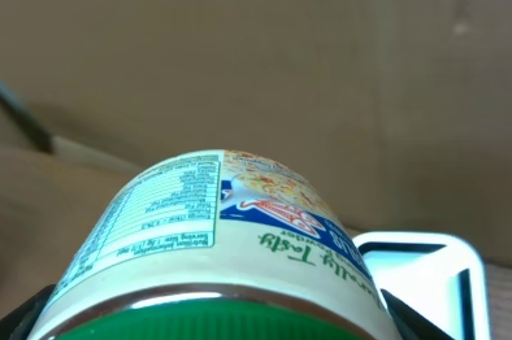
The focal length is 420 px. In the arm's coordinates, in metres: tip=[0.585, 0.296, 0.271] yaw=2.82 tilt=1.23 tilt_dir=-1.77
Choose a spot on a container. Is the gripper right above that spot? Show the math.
Container: pixel (216, 297)
Going straight down, the gripper lands at: (221, 309)
Error right in the image ~ 0.010 m
Error up in the image ~ -0.014 m (as if seen from straight overhead; perspective puts the point's pixel above the landing spot)
Image right, in the arm's axes = (cos(yaw), sin(yaw)) = (cos(2.82), sin(2.82)) = (-0.949, 0.316)
Image up, in the arm's axes = (-sin(yaw), cos(yaw)) = (-0.316, -0.949)
Move = error right * image right + error up * image up = 0.010 * (-0.949, 0.316) + (-0.014) * (-0.316, -0.949) = (-0.005, 0.016) m
New position = tip + move = (0.585, 0.296) + (-0.005, 0.016) = (0.580, 0.312) m
Length of the move = sqrt((-0.005)**2 + 0.016**2) = 0.017 m
Lined up (within 0.02 m)? 0.017 < 0.02, so yes
